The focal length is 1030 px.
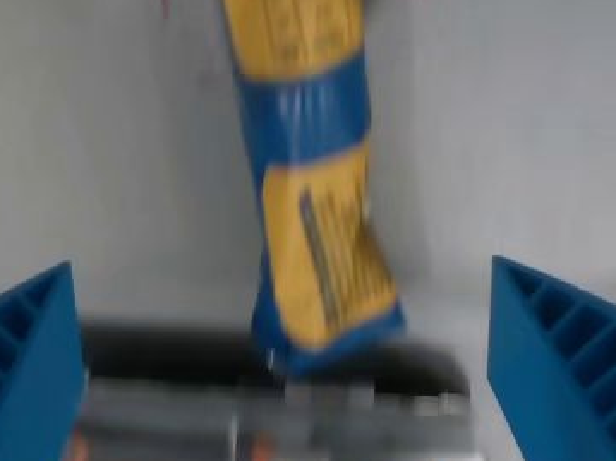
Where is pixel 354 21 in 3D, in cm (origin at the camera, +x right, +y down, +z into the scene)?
(1.0, -4.7, 23.8)

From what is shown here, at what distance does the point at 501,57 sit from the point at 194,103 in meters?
0.08

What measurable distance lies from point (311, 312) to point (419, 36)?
0.08 metres

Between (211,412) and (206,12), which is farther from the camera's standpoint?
(211,412)

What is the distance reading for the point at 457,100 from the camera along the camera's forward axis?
0.28 meters

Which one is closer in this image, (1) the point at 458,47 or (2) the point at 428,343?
(1) the point at 458,47

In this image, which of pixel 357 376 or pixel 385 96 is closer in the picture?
pixel 385 96

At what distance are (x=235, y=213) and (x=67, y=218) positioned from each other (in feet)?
0.15

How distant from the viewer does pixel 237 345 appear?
0.30m

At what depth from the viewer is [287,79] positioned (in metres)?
0.24

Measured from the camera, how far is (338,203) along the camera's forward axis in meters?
0.25

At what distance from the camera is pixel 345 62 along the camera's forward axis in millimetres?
240

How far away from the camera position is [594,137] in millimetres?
282

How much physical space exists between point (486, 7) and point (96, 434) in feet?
0.51

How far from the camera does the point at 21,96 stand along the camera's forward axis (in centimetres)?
27.1

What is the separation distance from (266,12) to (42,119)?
0.07 metres

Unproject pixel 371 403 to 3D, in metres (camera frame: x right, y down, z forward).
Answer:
(0.018, 0.049, 0.292)

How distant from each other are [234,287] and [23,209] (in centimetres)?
6.1

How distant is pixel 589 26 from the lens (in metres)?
0.27

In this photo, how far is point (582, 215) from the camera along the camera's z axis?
0.951 feet

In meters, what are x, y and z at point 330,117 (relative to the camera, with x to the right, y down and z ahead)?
(0.005, -0.026, 0.242)
